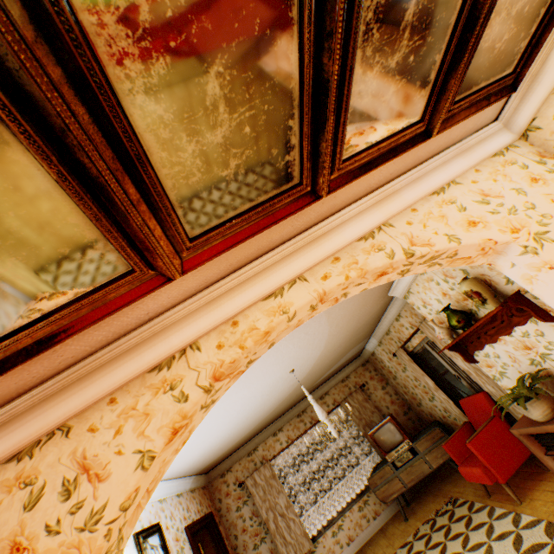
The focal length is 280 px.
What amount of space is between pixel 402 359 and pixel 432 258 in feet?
16.5

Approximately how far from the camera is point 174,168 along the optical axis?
1114 millimetres

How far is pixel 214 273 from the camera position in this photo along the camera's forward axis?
69.0 inches

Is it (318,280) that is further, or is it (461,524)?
(461,524)

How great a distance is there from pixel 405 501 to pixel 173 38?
8.68 meters

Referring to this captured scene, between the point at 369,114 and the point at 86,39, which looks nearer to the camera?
the point at 86,39

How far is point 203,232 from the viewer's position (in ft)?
4.72

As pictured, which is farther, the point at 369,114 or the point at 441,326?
the point at 441,326

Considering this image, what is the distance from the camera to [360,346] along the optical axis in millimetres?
7398

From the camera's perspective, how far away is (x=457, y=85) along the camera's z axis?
5.85ft

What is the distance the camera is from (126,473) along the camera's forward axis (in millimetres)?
1373

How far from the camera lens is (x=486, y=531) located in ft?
12.3

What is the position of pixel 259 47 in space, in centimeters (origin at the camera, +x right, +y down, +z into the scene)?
(-6, -82, 99)

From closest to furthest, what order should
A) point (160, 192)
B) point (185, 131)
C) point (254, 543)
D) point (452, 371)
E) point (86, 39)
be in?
point (86, 39) < point (185, 131) < point (160, 192) < point (452, 371) < point (254, 543)

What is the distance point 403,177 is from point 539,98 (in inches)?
52.4

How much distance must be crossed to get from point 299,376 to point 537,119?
4.84 meters

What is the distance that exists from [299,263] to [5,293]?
4.87ft

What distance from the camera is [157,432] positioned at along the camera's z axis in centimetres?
146

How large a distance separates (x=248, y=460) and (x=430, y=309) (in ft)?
20.0

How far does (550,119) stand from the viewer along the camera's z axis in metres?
2.32

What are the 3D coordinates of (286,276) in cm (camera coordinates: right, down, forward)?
(6, 0, 188)

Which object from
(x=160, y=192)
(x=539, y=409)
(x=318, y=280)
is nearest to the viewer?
(x=160, y=192)

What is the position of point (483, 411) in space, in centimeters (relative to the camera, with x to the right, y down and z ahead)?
(344, 224, 461)
